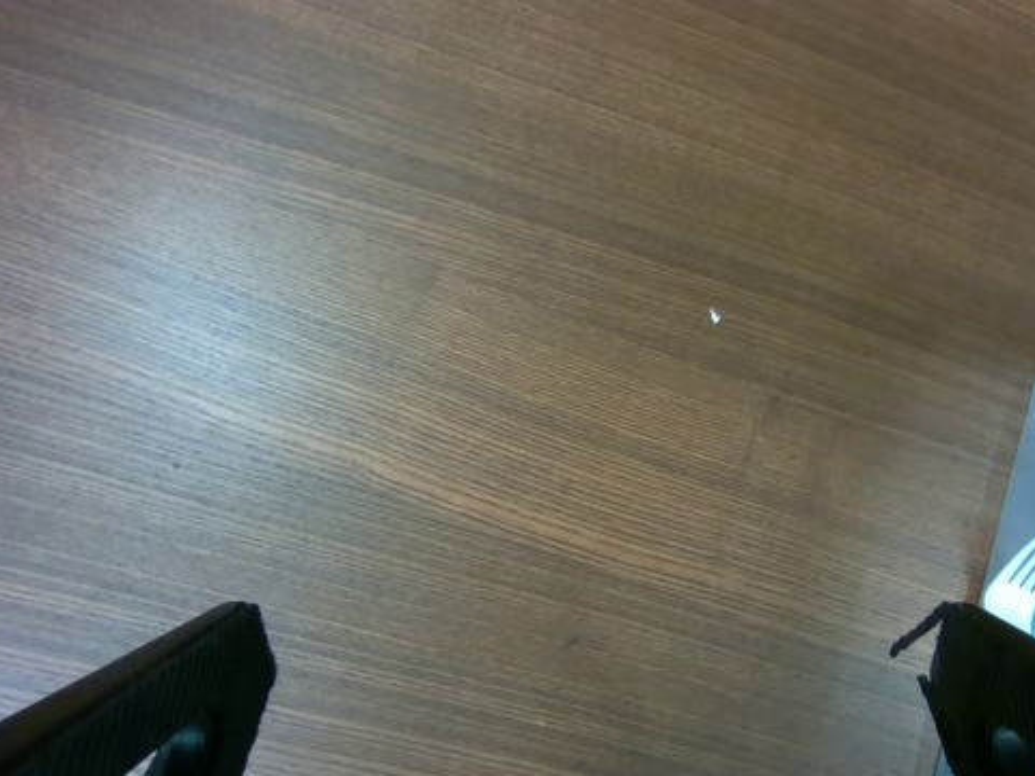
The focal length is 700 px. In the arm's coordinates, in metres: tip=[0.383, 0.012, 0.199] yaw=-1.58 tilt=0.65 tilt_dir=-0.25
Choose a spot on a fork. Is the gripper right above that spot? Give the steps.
Fork: pixel (1027, 578)
Where the gripper would land: (515, 551)
Error right in the image ~ 0.248 m
Error up in the image ~ -0.014 m
Image right, in the arm's axes = (cos(yaw), sin(yaw)) = (cos(-1.58), sin(-1.58)) = (-0.009, -1.000)
Image up, in the arm's axes = (-sin(yaw), cos(yaw)) = (1.000, -0.009)
Move = error right * image right + error up * image up = 0.248 * (-0.009, -1.000) + (-0.014) * (1.000, -0.009) = (-0.016, -0.248) m
New position = tip + move = (0.383, 0.012) + (-0.016, -0.248) = (0.367, -0.236) m
Length of the move = sqrt((-0.016)**2 + (-0.248)**2) = 0.249 m
Lined up (within 0.02 m)? 0.249 >= 0.02, so no
